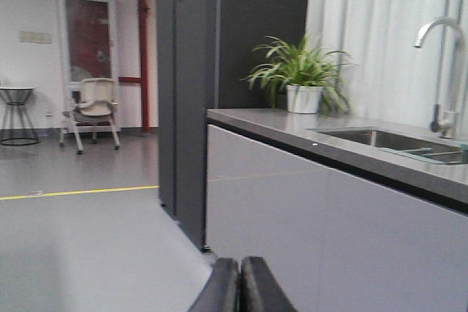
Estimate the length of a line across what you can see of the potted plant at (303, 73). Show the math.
Real size ≈ 47.6 cm
Endpoints: (247, 76), (339, 72)
Apparent size = √((339 − 247)² + (76 − 72)²) = 92 px
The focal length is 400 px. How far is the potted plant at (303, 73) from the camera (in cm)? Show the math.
Depth = focal length × real size / apparent size = 400 × 47.6 / 92 = 207.0 cm
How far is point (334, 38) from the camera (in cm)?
211.4
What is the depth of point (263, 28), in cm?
214.7
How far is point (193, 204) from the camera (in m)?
2.392
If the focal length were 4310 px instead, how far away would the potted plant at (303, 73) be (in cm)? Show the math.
Depth = focal length × real size / apparent size = 4310 × 47.6 / 92 = 2230.0 cm
